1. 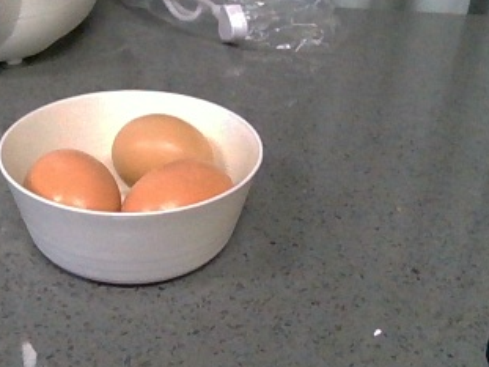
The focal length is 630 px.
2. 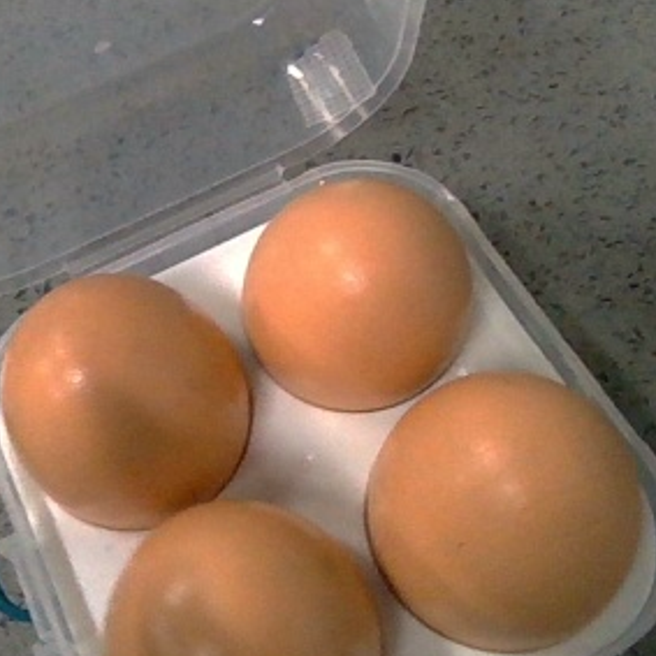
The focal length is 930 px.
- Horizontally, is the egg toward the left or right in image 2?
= right
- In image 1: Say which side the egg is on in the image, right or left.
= left
